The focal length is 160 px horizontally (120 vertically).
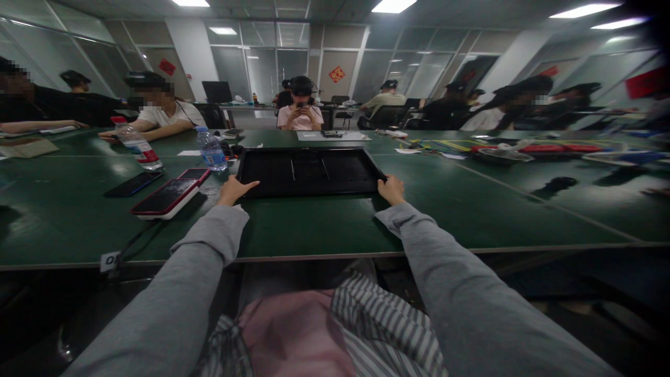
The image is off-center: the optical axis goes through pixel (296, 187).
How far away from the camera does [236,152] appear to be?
79.0 cm

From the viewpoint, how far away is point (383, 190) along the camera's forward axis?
45.6 centimetres

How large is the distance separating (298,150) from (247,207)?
0.383 meters

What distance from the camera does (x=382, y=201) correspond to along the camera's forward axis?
455mm

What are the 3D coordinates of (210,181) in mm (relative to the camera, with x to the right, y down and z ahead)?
(-300, -28, 569)

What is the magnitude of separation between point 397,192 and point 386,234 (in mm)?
163

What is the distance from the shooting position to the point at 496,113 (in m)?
1.646

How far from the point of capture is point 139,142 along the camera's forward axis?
59.7cm

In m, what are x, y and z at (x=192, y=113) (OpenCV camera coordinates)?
(-0.802, -0.763, 1.259)

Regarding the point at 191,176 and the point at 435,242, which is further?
the point at 191,176

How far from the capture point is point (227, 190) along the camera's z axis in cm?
44.0

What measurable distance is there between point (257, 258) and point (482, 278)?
340 mm

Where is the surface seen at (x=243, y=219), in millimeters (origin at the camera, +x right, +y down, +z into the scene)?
(-118, 93, 369)

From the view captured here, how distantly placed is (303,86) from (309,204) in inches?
57.46

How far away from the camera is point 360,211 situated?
415 millimetres

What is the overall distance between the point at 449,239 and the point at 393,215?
10.4 cm

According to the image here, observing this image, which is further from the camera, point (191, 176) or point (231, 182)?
point (191, 176)

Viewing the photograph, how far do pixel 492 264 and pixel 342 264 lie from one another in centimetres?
64.5

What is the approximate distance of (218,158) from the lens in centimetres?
60.5

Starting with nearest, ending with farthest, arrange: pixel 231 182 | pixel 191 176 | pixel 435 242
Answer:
pixel 435 242
pixel 231 182
pixel 191 176

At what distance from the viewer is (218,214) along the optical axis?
33.8 centimetres

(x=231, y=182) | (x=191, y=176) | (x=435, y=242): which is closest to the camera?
(x=435, y=242)
